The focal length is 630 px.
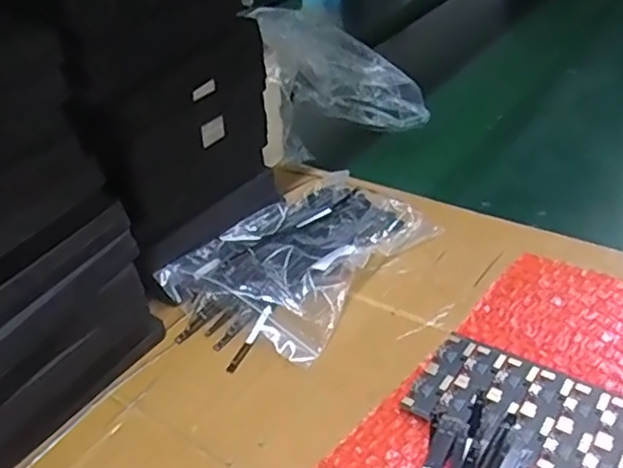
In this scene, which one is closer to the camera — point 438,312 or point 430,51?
point 438,312

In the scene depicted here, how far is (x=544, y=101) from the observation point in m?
0.783

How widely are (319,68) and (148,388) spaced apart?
38.4 centimetres

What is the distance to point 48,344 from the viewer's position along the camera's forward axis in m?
0.399

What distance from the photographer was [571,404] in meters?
0.405

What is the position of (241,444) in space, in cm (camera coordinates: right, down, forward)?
(-4.5, 13.7, 41.2)

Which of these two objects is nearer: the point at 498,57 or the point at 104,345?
the point at 104,345

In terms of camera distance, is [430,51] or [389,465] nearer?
[389,465]

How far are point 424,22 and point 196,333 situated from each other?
5.271ft

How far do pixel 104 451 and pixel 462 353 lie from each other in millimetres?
253

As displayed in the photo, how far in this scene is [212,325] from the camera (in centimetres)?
50.3

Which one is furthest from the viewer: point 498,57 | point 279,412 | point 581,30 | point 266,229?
point 581,30

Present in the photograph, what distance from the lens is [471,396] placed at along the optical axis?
417 millimetres

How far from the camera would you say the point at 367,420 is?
0.414m

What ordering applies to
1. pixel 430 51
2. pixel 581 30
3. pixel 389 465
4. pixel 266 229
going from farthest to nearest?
pixel 430 51, pixel 581 30, pixel 266 229, pixel 389 465

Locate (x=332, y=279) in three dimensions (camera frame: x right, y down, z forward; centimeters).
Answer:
(1.7, 3.6, 50.3)

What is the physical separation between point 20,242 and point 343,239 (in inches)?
10.01

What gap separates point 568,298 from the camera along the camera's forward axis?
0.463 meters

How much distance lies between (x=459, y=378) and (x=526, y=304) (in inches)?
3.34

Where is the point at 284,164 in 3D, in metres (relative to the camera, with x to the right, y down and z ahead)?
(-0.031, -0.079, 0.716)

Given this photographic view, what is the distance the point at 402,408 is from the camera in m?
0.418

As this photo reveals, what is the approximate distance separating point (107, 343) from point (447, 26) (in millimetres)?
1640

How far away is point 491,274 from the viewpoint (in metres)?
0.521
